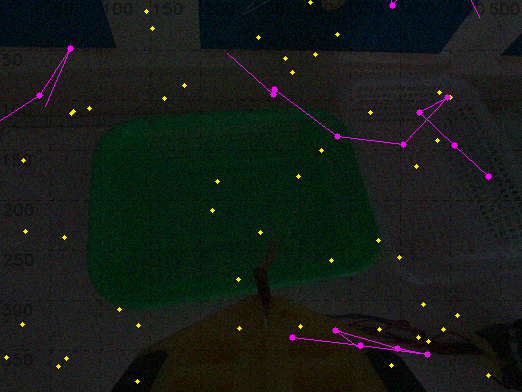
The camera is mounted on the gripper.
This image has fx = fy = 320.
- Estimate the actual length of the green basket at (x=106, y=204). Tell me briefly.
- About 366 mm.
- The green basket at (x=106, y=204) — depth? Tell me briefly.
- Approximately 414 mm.
